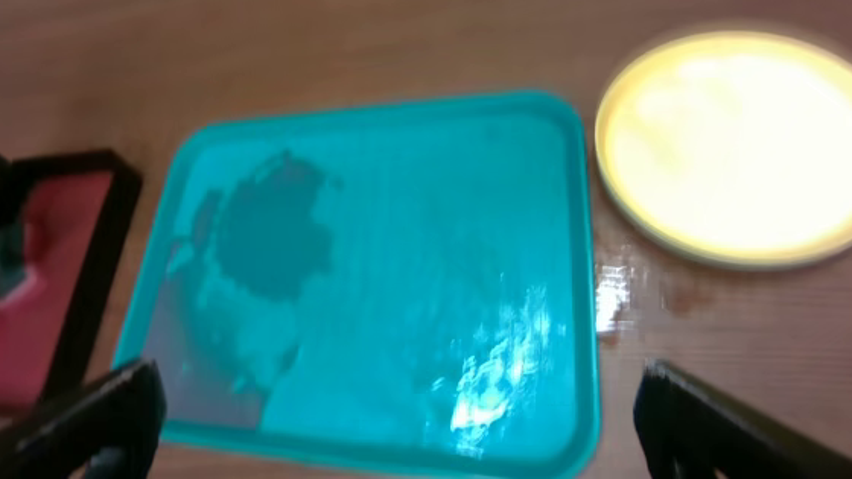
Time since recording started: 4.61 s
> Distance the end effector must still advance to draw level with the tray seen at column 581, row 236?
Around 25.7 cm.
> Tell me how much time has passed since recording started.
4.61 s
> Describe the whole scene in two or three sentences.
A teal rectangular tray with rounded corners sits on a brown wooden surface, with wet-looking patches and a bright reflection on it. A round, pale yellow plate-like object is at the upper right, and part of a red item with a black rim is at the left edge. Two dark gripper fingers reach in from the lower corners, and the image is a little blurry.
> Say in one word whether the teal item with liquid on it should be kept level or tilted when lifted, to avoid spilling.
Level
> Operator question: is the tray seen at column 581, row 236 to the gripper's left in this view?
Nope.
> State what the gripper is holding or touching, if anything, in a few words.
Nothing held between the jaws
